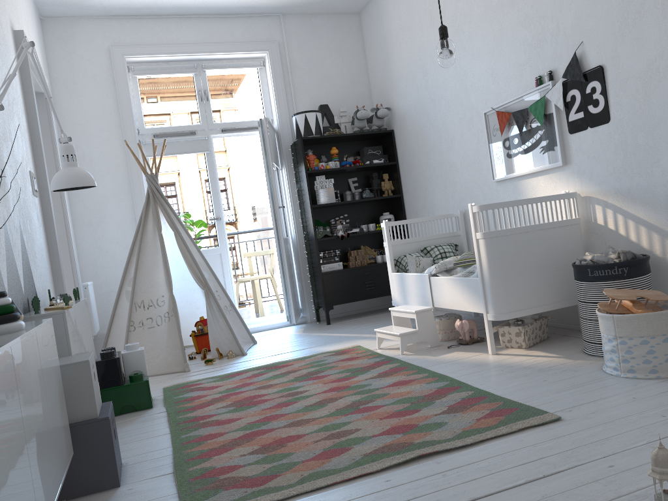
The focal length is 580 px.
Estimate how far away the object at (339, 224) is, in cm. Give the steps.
Opposite edges: (340, 215), (346, 237)
True span ~ 21.1 cm
Span in the image = sqrt((346 - 340)**2 + (237 - 215)**2) = 23 px
Distance from the camera = focal length * true span / span in the image = 580 * 21.1 / 23 = 532.1 cm
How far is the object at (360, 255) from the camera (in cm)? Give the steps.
Opposite edges: (347, 256), (376, 256)
True span ~ 27.5 cm
Span in the image = 376 - 347 = 29 px
Distance from the camera = focal length * true span / span in the image = 580 * 27.5 / 29 = 550.0 cm
